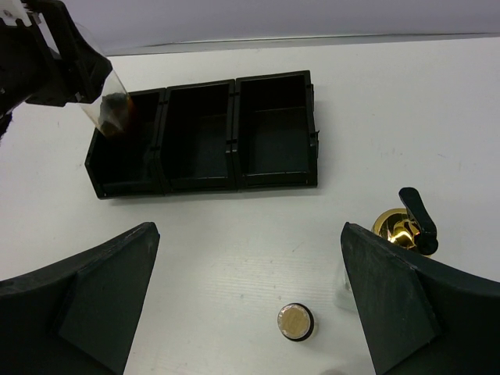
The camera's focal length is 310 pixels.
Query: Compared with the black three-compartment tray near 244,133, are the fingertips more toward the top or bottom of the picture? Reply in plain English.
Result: The fingertips are closer to the bottom edge than the black three-compartment tray near 244,133.
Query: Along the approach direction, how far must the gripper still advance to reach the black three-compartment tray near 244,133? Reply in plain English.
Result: The approach depth from the fingertips to the black three-compartment tray near 244,133 is about 12.1 inches.
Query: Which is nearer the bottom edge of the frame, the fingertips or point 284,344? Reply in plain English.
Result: Point 284,344 is nearer the bottom of the frame than the fingertips.
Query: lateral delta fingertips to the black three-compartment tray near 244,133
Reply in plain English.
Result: Laterally, the black three-compartment tray near 244,133 lies away from the gripper tips by 0.3 inches left.
